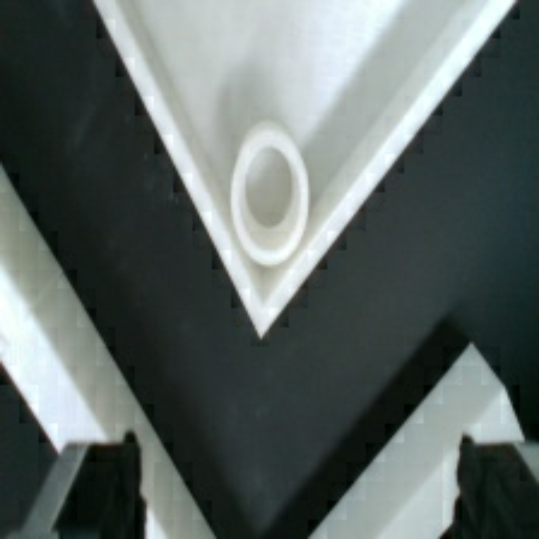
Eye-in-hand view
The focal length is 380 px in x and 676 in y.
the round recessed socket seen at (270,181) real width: 32 mm.
